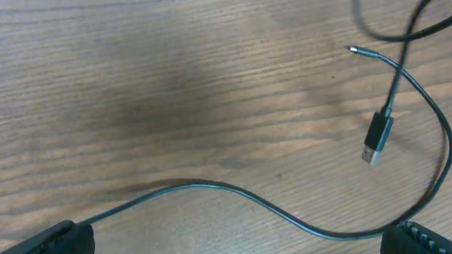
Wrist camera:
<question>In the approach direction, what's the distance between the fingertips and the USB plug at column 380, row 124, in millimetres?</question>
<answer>The along-axis distance from the fingertips to the USB plug at column 380, row 124 works out to 213 mm.</answer>
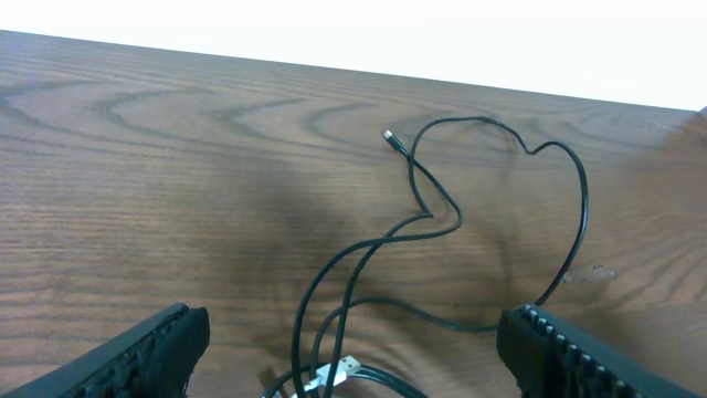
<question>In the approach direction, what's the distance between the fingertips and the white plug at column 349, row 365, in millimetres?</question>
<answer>The along-axis distance from the fingertips to the white plug at column 349, row 365 works out to 124 mm.</answer>
